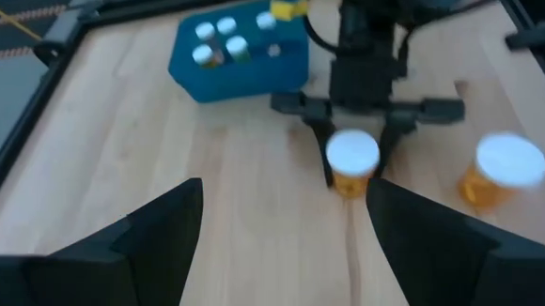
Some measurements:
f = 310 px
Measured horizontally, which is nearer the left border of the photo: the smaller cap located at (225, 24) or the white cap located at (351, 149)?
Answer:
the smaller cap
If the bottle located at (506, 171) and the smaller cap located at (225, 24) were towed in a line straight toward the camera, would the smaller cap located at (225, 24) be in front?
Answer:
no
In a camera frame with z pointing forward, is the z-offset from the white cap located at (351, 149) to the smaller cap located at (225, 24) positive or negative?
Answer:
positive
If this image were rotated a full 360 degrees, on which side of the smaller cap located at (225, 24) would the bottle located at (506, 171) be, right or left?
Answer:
right
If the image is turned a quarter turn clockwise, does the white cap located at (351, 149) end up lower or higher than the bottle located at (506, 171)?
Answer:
higher
